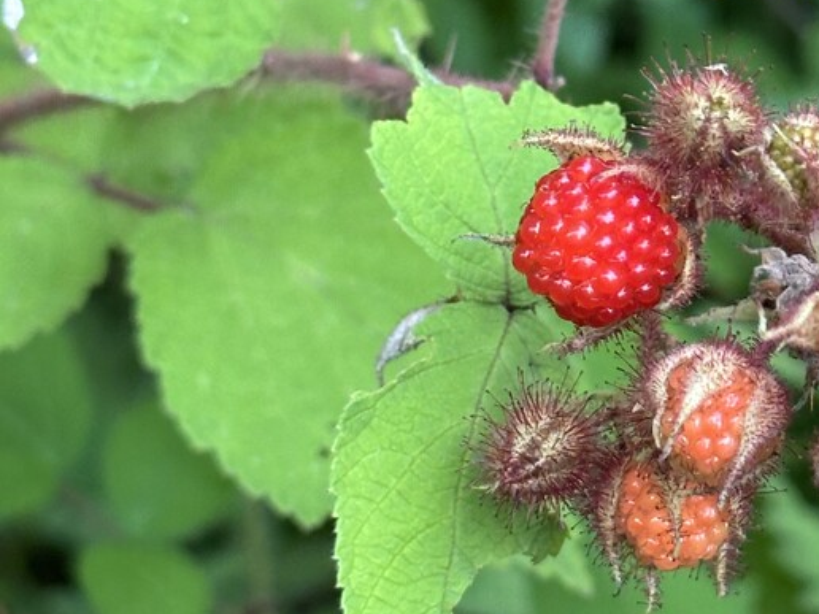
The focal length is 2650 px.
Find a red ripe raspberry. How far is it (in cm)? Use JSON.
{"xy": [597, 241], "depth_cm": 18.4}
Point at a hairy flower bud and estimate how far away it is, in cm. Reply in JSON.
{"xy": [702, 138], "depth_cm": 18.9}
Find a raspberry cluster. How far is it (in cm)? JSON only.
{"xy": [803, 299], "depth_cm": 18.9}
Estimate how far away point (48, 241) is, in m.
0.25
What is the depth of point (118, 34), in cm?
21.8
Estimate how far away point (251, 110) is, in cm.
25.3
